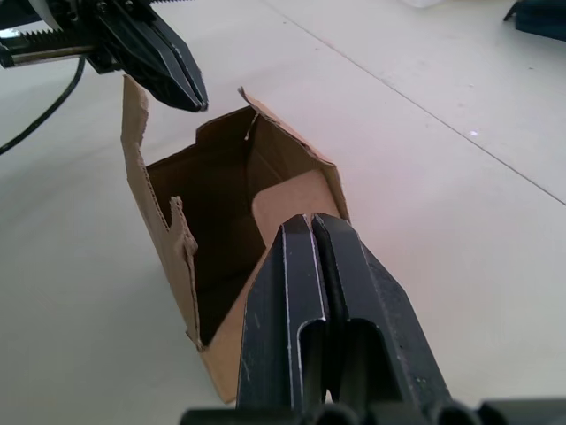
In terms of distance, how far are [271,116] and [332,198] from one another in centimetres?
4.6

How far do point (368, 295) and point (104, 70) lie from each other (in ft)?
0.65

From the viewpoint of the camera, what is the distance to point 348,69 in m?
0.36

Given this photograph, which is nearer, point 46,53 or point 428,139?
point 46,53

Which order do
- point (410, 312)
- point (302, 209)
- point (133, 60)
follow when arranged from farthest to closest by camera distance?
point (133, 60) → point (302, 209) → point (410, 312)

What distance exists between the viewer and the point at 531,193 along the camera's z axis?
24.2cm

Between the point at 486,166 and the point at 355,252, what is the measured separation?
241 mm

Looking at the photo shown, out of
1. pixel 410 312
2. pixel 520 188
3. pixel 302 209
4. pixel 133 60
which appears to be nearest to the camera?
pixel 410 312

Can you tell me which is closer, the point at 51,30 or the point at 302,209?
the point at 302,209

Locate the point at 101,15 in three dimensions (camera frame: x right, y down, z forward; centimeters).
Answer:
(-9.0, -9.7, 16.8)

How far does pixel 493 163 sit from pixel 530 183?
2.9cm

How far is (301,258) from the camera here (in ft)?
0.23

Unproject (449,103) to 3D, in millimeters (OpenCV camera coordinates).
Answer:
(153, -101, 317)

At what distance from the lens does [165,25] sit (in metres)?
0.18

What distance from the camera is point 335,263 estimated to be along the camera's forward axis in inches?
2.70

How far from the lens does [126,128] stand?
0.14 metres

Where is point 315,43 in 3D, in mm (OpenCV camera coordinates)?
(36, -196, 401)

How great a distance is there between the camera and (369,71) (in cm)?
36.0

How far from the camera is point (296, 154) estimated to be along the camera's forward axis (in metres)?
0.14

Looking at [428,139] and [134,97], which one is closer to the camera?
[134,97]

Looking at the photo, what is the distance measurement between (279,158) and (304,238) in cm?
8.8

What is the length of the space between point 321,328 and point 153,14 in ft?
0.59

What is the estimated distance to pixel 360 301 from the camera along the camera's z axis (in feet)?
0.20
